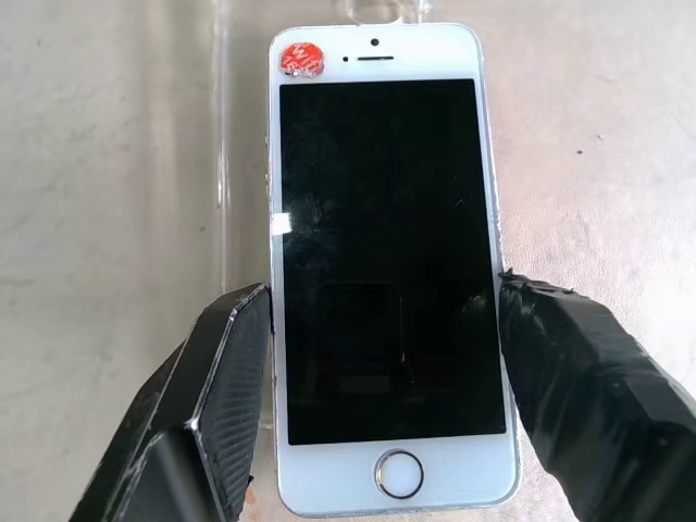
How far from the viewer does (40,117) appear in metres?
0.114

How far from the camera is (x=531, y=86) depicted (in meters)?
0.126

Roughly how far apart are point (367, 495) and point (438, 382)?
0.028m

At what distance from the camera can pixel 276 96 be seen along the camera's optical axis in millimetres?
106

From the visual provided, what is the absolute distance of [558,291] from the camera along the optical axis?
8.1 centimetres

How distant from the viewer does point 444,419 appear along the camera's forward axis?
0.304 feet

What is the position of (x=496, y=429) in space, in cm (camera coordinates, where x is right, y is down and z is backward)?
(3.3, 3.6, -9.2)

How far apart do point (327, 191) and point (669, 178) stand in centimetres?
10.5

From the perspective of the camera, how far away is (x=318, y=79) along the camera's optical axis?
0.107 m

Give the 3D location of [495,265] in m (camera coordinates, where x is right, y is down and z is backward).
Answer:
(0.035, 0.001, -0.099)

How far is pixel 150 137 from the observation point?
0.115m

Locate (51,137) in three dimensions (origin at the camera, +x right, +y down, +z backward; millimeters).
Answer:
(-78, -33, -114)

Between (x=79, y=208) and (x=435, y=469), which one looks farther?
(x=79, y=208)

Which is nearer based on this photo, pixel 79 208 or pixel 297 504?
pixel 297 504

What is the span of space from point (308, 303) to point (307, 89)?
0.053 meters

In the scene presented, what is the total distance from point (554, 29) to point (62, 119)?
144 mm

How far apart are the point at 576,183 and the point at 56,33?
152 millimetres

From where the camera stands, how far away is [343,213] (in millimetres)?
101

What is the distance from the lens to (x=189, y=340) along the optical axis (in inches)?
2.81
